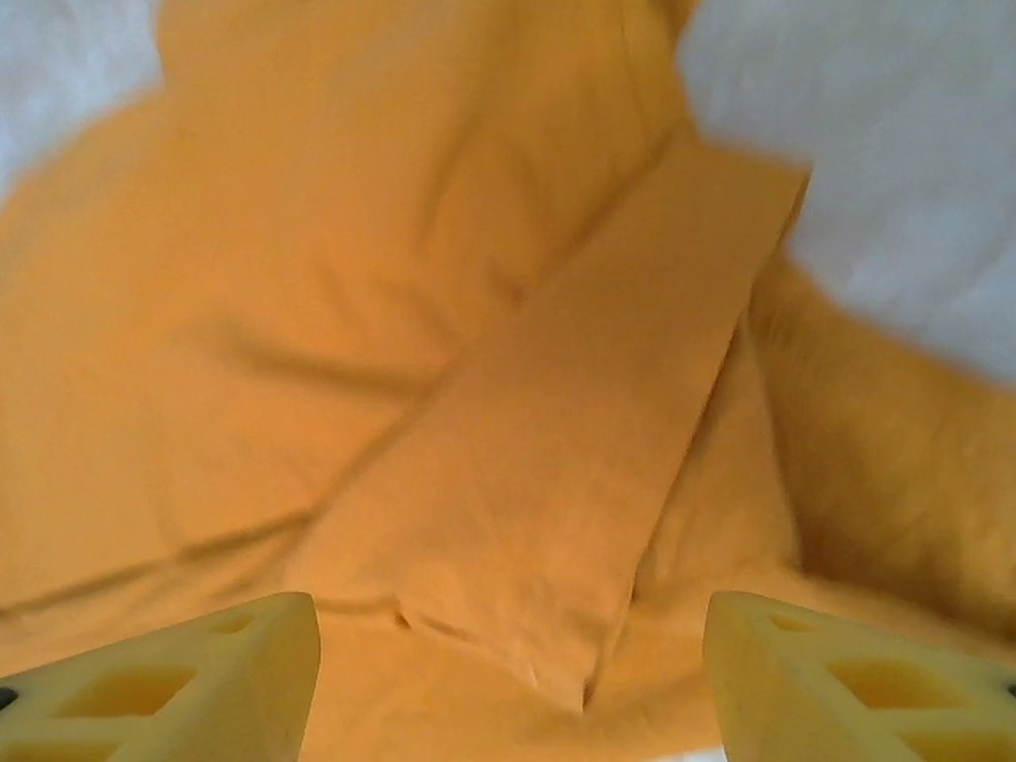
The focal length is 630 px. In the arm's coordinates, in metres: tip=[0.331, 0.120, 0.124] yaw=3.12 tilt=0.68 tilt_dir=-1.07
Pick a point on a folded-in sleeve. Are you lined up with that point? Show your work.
Folded-in sleeve: at (572, 461)
Where the gripper would land if it went straight down: (633, 546)
Offset right in the image ~ -0.019 m
Offset up in the image ~ 0.025 m
Image right, in the arm's axes = (cos(yaw), sin(yaw)) = (cos(3.12), sin(3.12)) = (-1.000, 0.022)
Image up, in the arm's axes = (-sin(yaw), cos(yaw)) = (-0.022, -1.000)
Move = offset right * image right + offset up * image up = -0.019 * (-1.000, 0.022) + 0.025 * (-0.022, -1.000) = (0.018, -0.025) m
New position = tip + move = (0.331, 0.120) + (0.018, -0.025) = (0.349, 0.095) m
Length of the move = sqrt(0.018**2 + (-0.025)**2) = 0.031 m
Lined up (within 0.02 m)? 0.031 >= 0.02, so no
